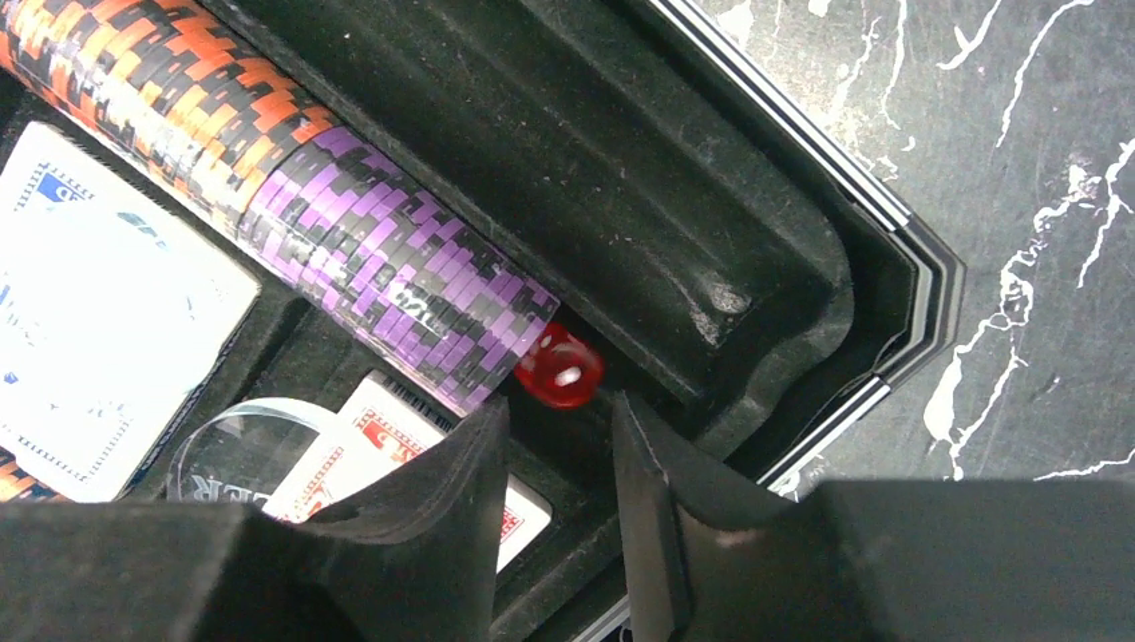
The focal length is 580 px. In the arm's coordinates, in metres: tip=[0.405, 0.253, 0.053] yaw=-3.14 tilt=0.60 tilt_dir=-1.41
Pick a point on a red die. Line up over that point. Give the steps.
Red die: pixel (557, 371)
Going straight down, the gripper lands at: (564, 390)
Gap right in the picture ≈ -0.002 m
Gap up in the picture ≈ 0.006 m
Picture right, in the arm's axes = (cos(yaw), sin(yaw)) = (cos(-3.14), sin(-3.14)) = (-1.000, -0.002)
Picture up, in the arm's axes = (-sin(yaw), cos(yaw)) = (0.002, -1.000)
Move = gap right × picture right + gap up × picture up = -0.002 × (-1.000, -0.002) + 0.006 × (0.002, -1.000) = (0.002, -0.006) m
Goal = tip + move = (0.405, 0.253) + (0.002, -0.006) = (0.407, 0.247) m
Distance to move = √(0.002² + (-0.006)²) = 0.006 m
Lined up already (within 0.02 m)? 0.006 < 0.02, so yes
